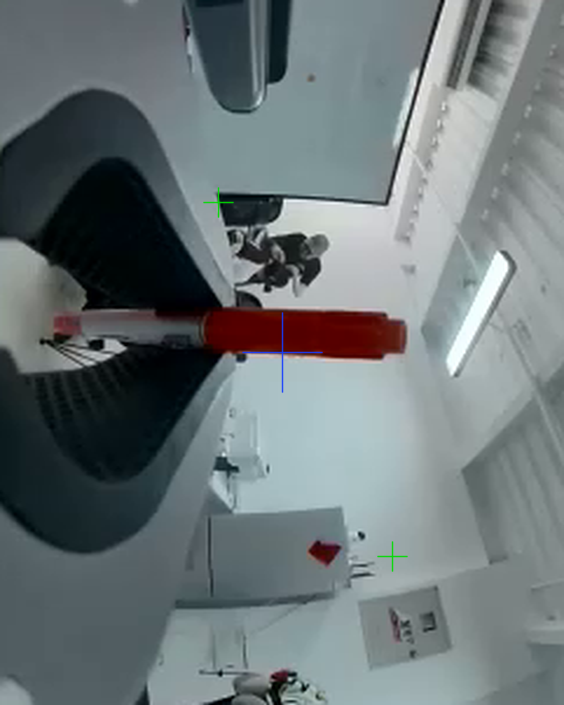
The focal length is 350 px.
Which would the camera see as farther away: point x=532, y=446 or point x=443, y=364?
Point x=443, y=364 is the farther one.
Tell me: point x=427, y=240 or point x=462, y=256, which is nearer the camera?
Point x=462, y=256 is in front.
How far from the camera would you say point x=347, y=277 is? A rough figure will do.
4.3 meters.
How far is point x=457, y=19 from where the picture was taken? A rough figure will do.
2.1 meters, roughly.
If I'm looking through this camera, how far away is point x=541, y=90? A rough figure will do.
Somewhere near 1.6 meters.
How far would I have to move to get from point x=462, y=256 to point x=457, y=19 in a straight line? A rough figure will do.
It comes to 2.2 meters.
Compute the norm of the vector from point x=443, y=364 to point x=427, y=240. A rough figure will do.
Close to 1.6 meters.
